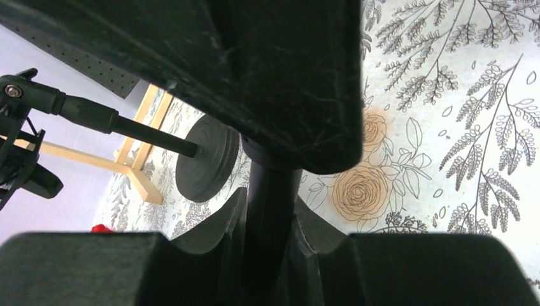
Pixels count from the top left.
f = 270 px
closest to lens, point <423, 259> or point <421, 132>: point <423, 259>
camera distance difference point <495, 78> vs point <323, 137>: 8.2 cm
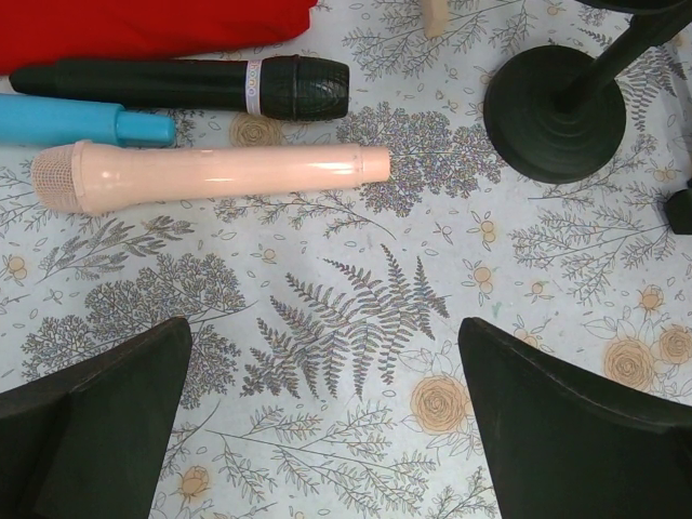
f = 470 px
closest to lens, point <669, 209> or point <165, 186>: point <165, 186>
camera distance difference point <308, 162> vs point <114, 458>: 22.0 cm
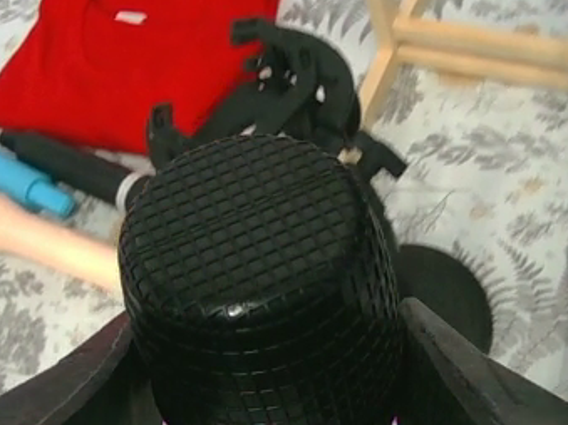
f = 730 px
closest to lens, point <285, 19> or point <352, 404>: point <352, 404>
